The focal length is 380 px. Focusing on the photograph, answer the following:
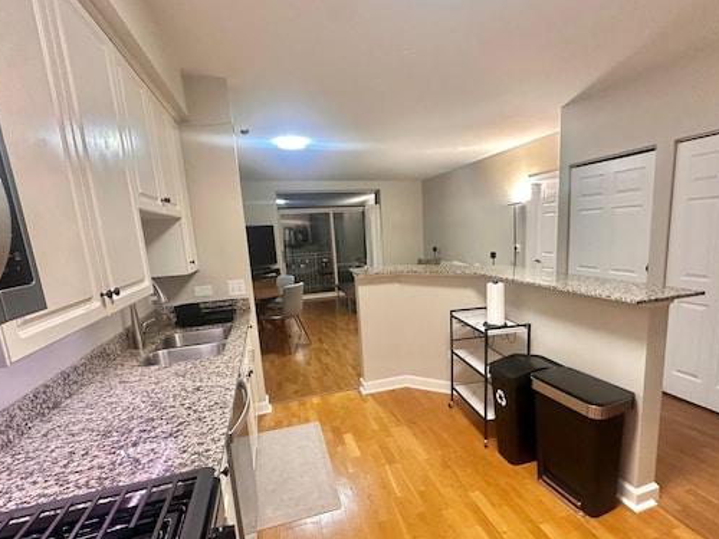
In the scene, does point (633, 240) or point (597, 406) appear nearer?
point (597, 406)

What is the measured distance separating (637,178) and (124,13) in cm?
337

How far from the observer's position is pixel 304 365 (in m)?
4.14

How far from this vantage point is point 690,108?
2.45 meters

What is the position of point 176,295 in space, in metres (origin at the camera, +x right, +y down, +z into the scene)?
(-1.32, 0.20, 2.88)

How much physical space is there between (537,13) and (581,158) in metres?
1.74

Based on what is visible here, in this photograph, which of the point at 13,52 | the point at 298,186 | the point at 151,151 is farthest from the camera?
the point at 298,186

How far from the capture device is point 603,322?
185 centimetres

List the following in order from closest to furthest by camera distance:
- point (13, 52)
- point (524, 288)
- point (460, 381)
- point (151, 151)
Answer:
point (13, 52)
point (151, 151)
point (524, 288)
point (460, 381)

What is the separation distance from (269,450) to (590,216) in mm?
3306

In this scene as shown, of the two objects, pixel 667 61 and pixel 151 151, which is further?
pixel 667 61

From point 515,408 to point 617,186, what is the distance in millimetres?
2191

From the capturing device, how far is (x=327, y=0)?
1.92 m

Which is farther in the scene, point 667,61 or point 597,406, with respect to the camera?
point 667,61

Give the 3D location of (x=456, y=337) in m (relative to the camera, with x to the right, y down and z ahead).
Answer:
(0.81, 0.56, 2.99)

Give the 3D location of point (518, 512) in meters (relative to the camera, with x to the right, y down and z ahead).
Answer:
(0.81, 1.23, 1.75)

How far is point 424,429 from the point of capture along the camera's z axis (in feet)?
8.58

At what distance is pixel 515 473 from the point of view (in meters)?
2.04

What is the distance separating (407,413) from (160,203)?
7.16ft

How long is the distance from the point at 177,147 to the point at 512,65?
232cm

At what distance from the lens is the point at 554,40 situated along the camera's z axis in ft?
7.45

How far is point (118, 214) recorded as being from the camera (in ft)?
4.80

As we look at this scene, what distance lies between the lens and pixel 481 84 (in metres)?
2.91
